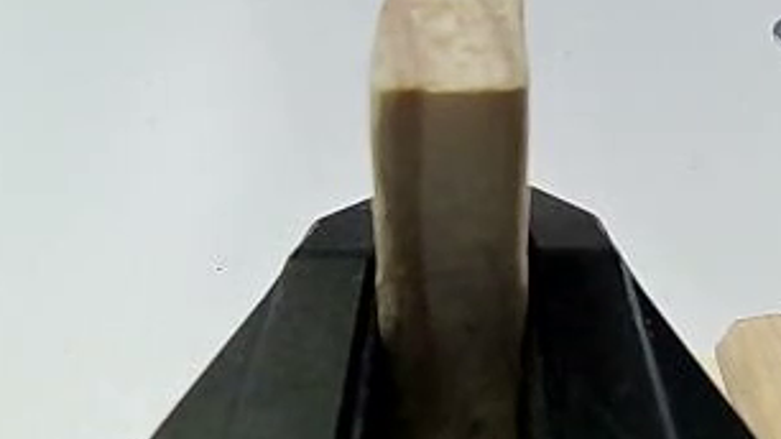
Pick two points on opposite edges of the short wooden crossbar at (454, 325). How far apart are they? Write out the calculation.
Real span ≈ 1.3 cm
Endpoints: (379, 327), (525, 324)
Span in the image = √((525 - 379)² + (327 - 324)²) = 146 px
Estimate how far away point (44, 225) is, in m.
0.23
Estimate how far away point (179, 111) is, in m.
0.29
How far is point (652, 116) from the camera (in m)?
0.32
